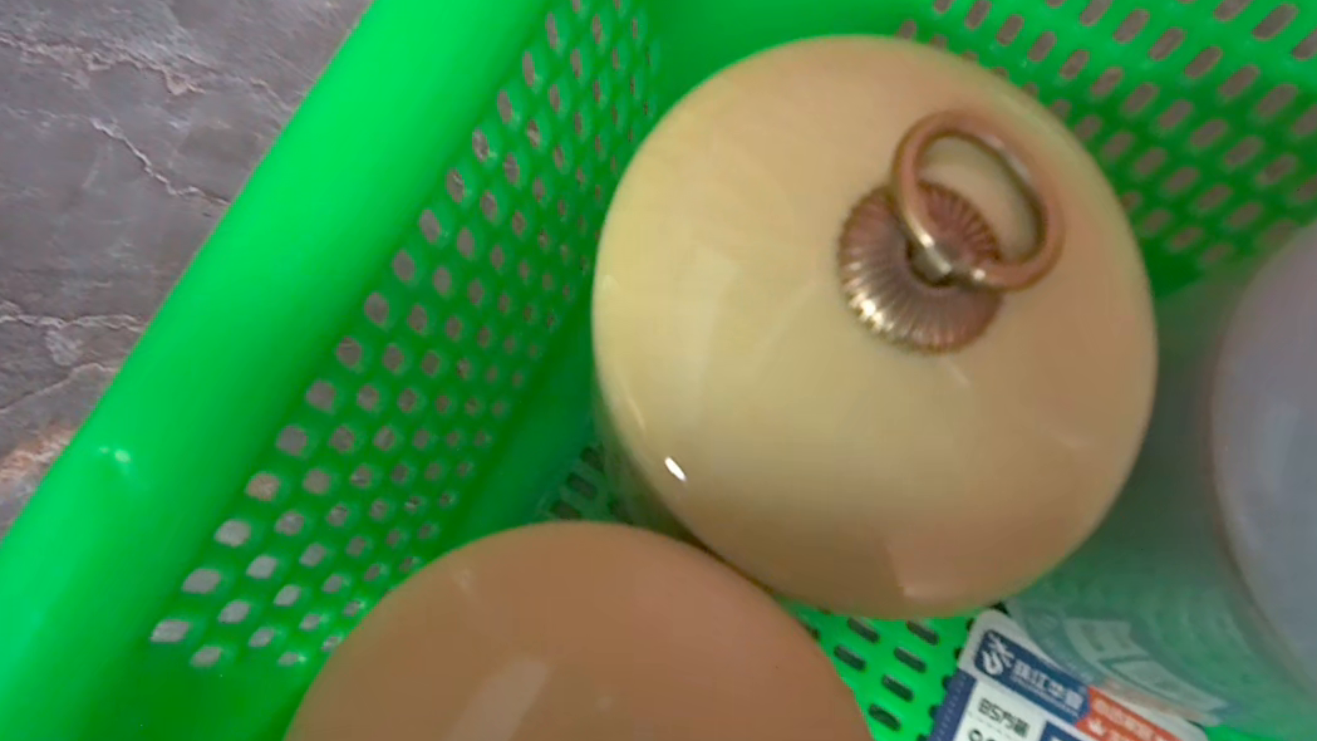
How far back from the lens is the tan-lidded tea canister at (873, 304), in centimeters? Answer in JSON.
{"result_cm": 10.7}

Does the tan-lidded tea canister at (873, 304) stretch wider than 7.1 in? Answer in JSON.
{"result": false}

